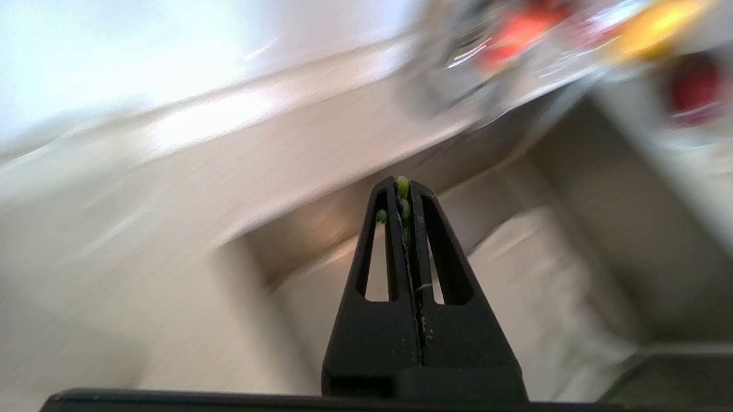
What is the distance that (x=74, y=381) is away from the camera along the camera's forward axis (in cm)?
26.6

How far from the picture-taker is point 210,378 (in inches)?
11.19

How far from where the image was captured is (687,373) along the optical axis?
20.87 inches

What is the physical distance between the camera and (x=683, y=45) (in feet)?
1.456

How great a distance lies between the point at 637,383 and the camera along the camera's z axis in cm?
54.7

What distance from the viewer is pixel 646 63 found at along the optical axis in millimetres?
481

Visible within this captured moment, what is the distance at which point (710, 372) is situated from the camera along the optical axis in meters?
0.518
